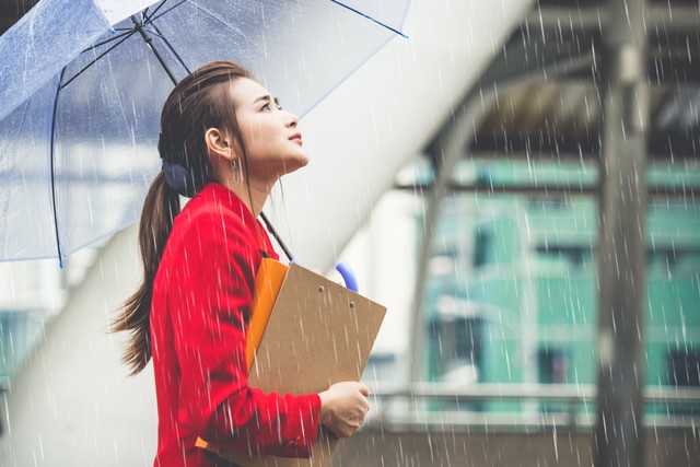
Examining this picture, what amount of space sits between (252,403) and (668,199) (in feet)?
104

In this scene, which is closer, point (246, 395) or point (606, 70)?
point (246, 395)

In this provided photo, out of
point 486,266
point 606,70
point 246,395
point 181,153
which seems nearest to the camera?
point 246,395

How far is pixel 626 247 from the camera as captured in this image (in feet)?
51.9

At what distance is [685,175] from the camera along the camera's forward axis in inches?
1372

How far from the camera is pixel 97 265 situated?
6798 mm

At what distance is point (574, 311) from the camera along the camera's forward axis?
49.5m

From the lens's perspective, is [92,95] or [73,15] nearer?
[73,15]

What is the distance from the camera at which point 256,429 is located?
3.31 m

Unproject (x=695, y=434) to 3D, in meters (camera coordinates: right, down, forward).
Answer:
(3.76, 2.19, 18.43)

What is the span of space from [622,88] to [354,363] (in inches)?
486

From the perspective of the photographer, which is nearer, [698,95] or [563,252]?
[698,95]

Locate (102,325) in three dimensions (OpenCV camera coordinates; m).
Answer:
(-0.99, 0.37, 6.73)

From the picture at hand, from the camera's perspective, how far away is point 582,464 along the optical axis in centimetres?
1781

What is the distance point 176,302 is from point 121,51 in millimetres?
1740

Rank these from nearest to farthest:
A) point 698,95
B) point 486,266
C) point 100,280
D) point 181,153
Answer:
point 181,153, point 100,280, point 698,95, point 486,266

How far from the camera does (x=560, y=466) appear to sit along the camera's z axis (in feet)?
57.6

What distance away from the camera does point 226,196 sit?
3.69 meters

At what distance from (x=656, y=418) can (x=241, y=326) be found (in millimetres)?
17352

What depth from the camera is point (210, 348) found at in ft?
10.7

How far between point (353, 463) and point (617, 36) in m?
4.77

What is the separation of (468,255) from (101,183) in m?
39.6

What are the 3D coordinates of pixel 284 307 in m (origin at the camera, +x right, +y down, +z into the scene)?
(-0.13, 0.15, 3.50)
